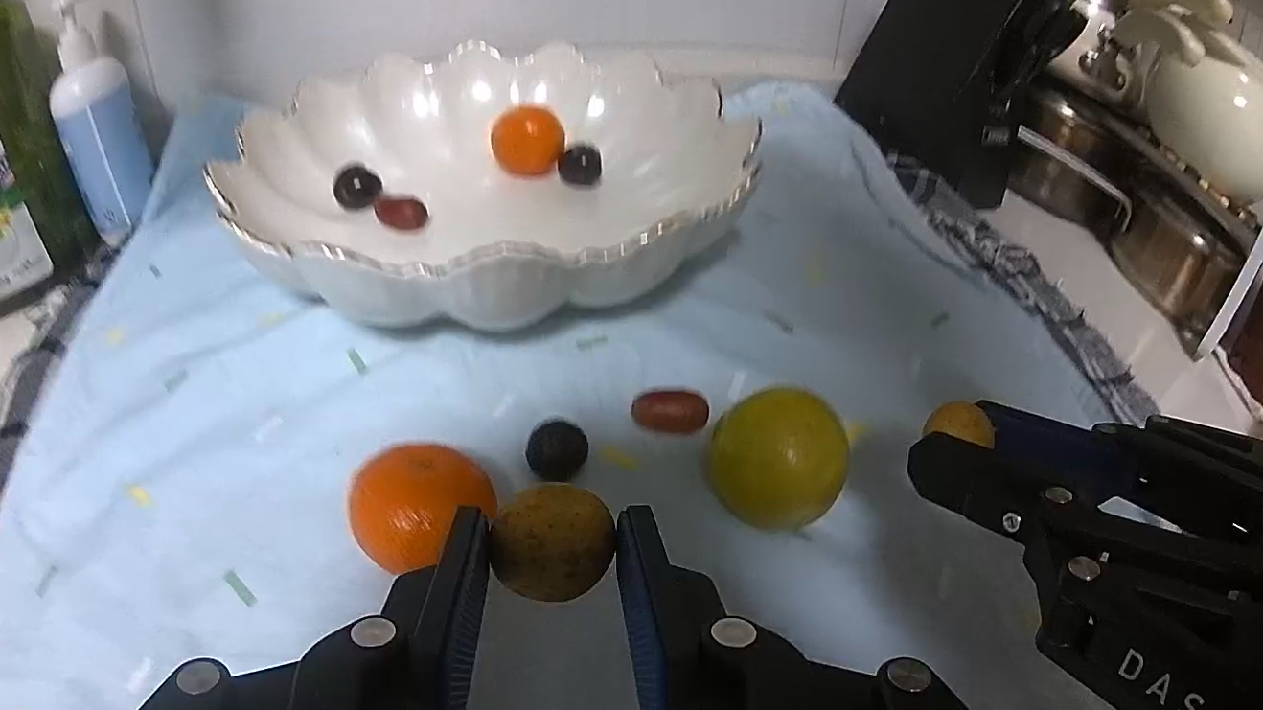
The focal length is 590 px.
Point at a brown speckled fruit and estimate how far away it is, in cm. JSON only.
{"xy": [556, 536], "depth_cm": 11.5}
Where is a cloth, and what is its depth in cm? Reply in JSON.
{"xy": [172, 506], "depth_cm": 19.1}
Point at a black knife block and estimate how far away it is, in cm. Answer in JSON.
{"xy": [933, 90], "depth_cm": 35.0}
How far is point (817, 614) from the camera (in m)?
0.168
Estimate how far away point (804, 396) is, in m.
0.180
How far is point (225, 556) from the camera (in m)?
0.179
